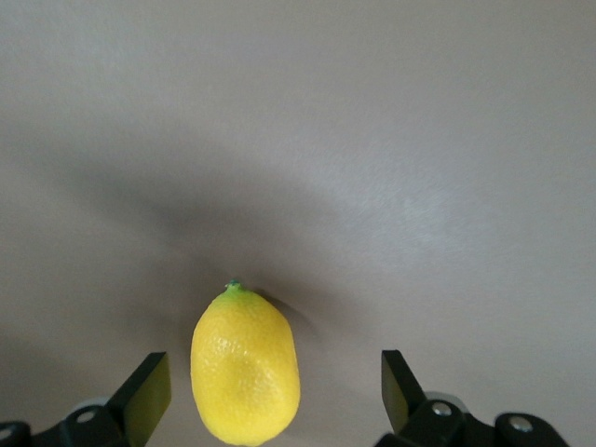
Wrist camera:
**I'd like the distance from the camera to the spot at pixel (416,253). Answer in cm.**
22.5

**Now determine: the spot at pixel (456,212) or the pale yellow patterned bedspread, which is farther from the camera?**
Not in view

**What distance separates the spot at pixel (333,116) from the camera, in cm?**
22.1

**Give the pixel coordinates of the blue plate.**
Not in frame

